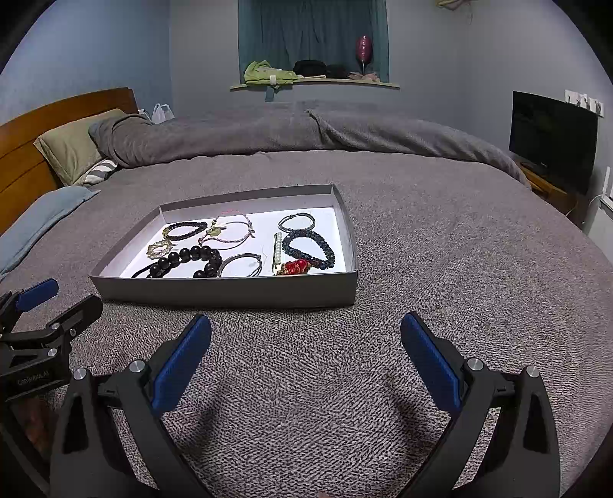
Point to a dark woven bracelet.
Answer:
(308, 246)

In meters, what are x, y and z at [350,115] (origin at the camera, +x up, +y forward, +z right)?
(0.450, 0.676, 0.155)

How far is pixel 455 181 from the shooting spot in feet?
1.467

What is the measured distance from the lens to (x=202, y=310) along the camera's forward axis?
0.190m

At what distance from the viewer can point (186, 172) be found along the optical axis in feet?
1.972

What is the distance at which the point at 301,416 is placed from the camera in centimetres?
11.2

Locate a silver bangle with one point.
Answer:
(240, 265)

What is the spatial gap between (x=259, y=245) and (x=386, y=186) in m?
0.274

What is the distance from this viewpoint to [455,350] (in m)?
0.071

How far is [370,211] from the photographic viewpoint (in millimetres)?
327

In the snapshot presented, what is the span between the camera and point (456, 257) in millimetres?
224

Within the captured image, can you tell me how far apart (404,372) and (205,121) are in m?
1.180

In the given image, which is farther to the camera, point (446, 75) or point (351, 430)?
point (446, 75)

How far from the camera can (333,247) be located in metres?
0.256

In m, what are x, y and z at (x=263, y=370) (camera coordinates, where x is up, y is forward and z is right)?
(-0.080, 0.143, -0.027)

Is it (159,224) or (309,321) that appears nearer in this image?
(309,321)

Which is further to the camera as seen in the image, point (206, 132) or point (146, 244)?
point (206, 132)

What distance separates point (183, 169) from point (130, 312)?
58.7 cm

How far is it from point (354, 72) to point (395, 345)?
279.7 centimetres

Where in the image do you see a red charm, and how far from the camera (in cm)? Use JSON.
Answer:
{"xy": [295, 267], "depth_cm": 20.8}
